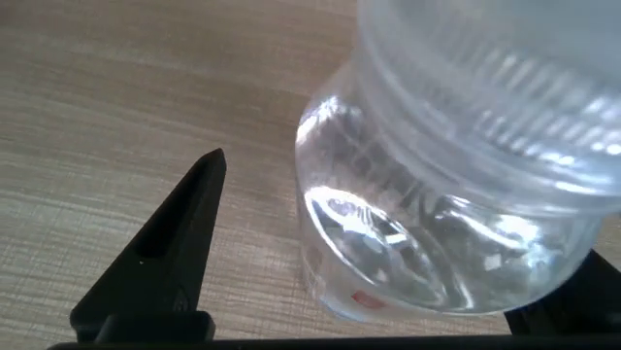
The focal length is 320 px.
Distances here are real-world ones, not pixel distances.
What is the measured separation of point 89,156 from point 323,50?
0.198 metres

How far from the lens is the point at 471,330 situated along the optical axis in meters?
0.201

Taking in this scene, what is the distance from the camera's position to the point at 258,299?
19.3 cm

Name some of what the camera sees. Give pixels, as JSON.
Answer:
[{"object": "clear bottle", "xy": [437, 224]}]

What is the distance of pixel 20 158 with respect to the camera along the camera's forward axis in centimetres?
20.4

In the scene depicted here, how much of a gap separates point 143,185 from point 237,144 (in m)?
0.069

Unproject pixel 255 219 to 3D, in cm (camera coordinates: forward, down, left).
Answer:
(21.2, 3.1, 3.6)

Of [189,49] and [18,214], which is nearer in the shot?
[18,214]

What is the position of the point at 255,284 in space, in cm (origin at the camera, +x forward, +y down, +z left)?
(19.6, 6.9, 3.4)

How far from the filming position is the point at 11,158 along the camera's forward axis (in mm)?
203

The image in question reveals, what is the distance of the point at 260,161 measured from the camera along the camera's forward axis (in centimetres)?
22.9

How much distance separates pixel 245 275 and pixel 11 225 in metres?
0.145

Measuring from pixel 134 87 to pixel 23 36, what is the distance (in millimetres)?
96

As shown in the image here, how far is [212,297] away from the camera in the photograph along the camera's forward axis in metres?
0.190

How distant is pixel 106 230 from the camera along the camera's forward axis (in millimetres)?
197

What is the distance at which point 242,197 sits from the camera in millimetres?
217
